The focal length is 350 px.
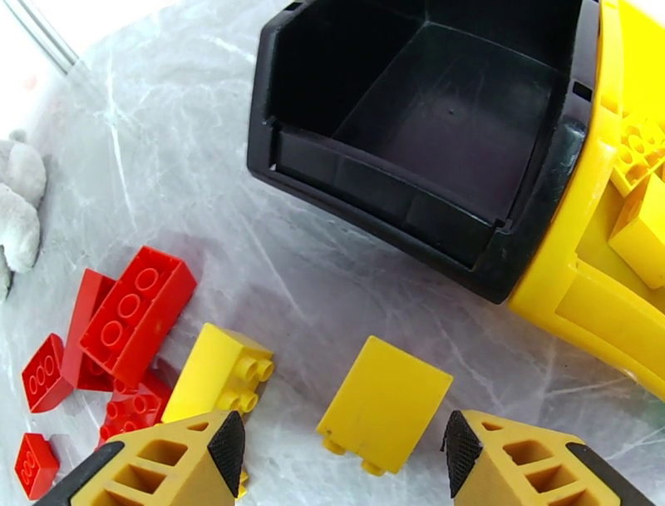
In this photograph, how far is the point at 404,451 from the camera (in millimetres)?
99

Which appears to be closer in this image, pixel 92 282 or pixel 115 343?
pixel 115 343

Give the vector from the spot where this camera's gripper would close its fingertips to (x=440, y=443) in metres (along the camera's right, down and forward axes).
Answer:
(0.038, 0.028, 0.034)

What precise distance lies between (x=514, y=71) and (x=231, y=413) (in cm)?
22.6

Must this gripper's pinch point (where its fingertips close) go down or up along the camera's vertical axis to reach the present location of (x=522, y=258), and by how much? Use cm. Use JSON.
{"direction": "up", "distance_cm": 4.8}

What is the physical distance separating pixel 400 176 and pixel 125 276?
135 mm

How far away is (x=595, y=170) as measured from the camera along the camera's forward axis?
7.5 cm

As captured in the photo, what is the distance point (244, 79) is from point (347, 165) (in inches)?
5.69

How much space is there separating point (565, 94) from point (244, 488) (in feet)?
0.653

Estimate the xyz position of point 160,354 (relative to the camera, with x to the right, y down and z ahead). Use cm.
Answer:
(-9.4, 5.2, 16.0)

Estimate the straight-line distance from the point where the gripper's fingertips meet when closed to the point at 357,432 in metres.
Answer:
0.017

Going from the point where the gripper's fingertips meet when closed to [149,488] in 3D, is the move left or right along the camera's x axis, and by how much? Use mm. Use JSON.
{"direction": "left", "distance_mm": 44}

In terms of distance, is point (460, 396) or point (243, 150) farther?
point (243, 150)

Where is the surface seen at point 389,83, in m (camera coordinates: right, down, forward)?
(0.028, -0.099, 0.184)

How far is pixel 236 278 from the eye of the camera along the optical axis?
166 mm

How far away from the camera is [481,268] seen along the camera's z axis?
110 mm

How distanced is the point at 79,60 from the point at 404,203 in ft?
1.821

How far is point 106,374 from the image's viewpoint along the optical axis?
15.3cm

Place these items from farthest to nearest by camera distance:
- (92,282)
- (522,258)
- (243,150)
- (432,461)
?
(243,150)
(92,282)
(432,461)
(522,258)

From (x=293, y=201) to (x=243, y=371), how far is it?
0.287 ft

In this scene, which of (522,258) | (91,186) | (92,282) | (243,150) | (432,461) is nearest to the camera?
(522,258)

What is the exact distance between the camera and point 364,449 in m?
0.102

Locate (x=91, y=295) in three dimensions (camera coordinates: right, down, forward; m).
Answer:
(-0.128, 0.020, 0.144)

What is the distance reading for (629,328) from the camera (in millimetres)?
86

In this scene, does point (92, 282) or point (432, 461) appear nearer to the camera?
point (432, 461)

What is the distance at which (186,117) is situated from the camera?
0.214 m

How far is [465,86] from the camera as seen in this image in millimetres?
175
